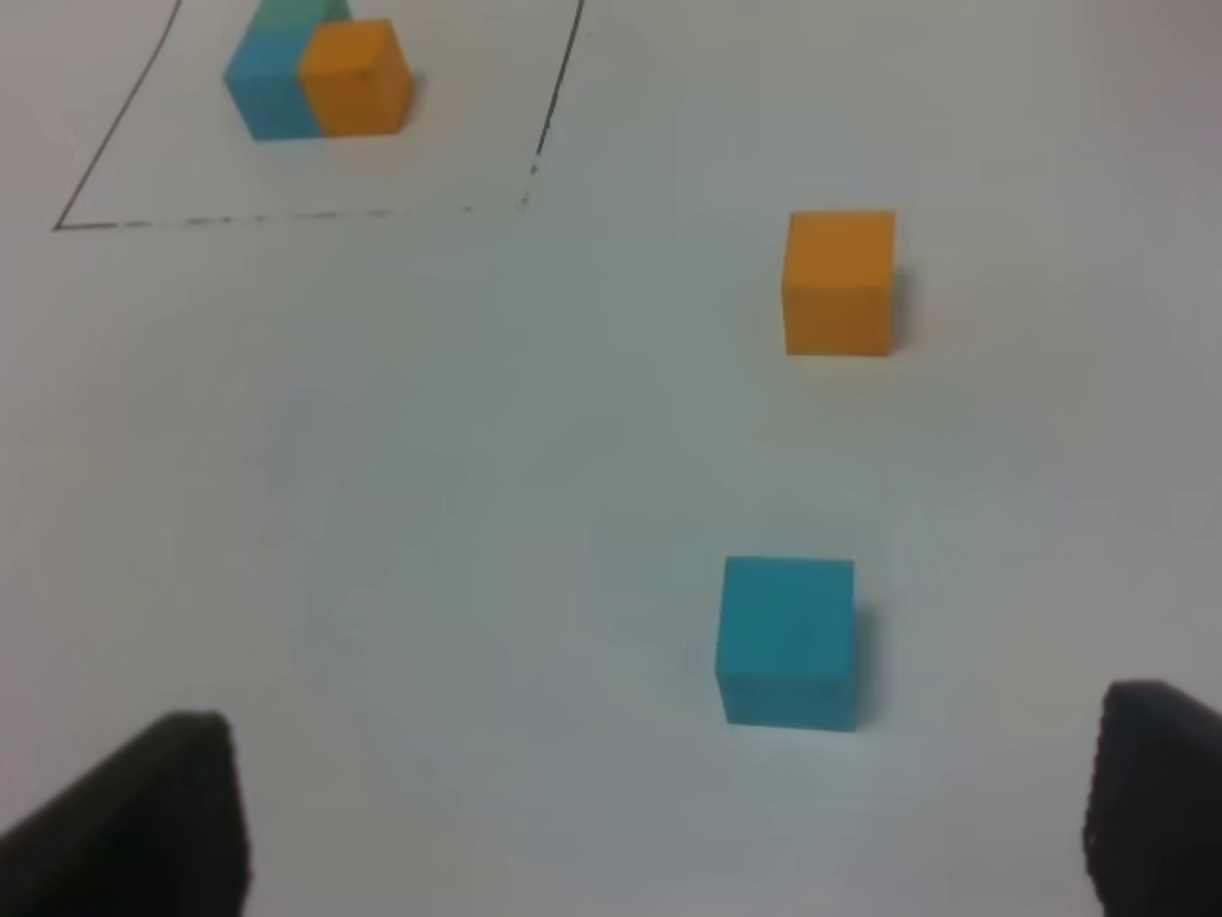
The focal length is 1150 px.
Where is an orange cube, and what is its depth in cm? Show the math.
Pixel: (841, 283)
Endpoints: (838, 211), (838, 354)
Span in pixels = 354 - 211 = 143 px
Real span ~ 5.6 cm
Distance = focal length * real span / span in pixels = 1150 * 5.6 / 143 = 45.0 cm
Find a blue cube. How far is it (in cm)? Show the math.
Pixel: (789, 640)
Endpoints: (785, 727), (791, 559)
Span in pixels = sqrt((791 - 785)**2 + (727 - 559)**2) = 168 px
Real span ~ 5.4 cm
Distance = focal length * real span / span in pixels = 1150 * 5.4 / 168 = 37.0 cm
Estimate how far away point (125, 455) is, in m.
0.508
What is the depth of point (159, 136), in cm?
65.8
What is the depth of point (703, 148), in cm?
56.2
